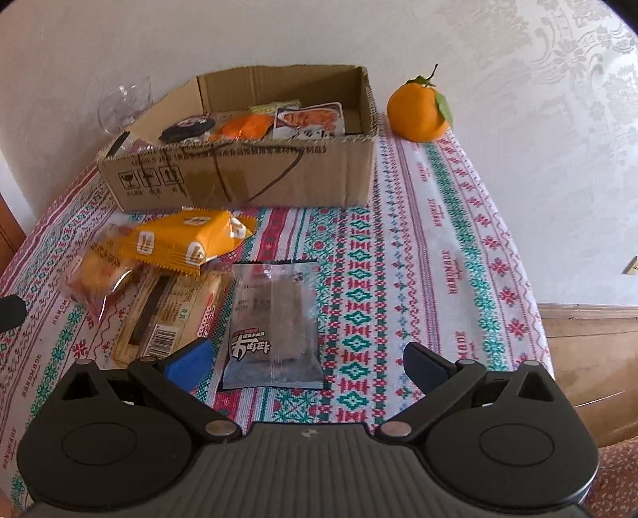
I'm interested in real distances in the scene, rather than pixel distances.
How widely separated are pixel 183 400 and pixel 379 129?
0.392 metres

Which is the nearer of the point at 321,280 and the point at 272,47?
the point at 321,280

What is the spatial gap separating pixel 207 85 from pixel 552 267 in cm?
87.5

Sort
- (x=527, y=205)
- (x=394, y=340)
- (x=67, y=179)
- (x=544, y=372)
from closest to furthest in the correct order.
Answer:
(x=544, y=372) → (x=394, y=340) → (x=527, y=205) → (x=67, y=179)

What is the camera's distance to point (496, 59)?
288 millimetres

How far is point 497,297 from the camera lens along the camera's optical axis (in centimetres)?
18.5

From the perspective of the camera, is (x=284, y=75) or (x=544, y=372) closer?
(x=544, y=372)

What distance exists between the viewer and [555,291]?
2.179ft

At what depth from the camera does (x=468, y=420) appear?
5.4 centimetres

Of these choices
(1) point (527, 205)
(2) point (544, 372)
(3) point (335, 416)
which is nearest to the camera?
(2) point (544, 372)

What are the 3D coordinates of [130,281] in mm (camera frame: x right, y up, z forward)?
(-139, -6, 198)

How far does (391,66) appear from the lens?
1.113 feet

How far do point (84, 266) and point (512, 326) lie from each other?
0.322 metres

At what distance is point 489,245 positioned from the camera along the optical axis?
0.714 feet

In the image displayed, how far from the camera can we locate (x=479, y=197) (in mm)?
260

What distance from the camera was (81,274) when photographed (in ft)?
0.590

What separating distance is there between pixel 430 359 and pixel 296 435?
0.069 meters

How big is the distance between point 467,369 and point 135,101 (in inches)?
20.37

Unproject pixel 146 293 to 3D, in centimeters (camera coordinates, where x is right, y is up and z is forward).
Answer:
(-10.7, -1.3, 17.1)

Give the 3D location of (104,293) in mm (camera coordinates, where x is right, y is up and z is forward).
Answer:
(-148, -14, 175)

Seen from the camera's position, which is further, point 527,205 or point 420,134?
point 527,205

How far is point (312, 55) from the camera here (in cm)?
34.0

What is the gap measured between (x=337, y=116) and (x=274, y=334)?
0.249m
